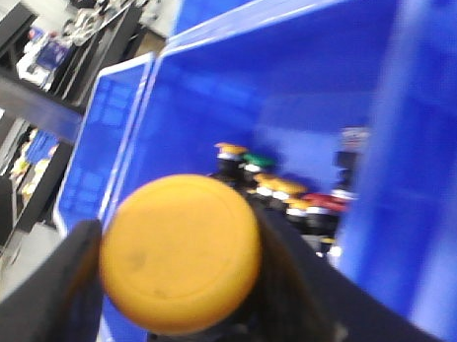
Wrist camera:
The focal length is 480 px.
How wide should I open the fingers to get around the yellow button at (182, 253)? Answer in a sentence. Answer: From the image, the width of the yellow button at (182, 253) is estimated at 3.4cm.
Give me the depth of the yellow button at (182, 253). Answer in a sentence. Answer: The z-distance from the camera to the yellow button at (182, 253) is 10.6cm.
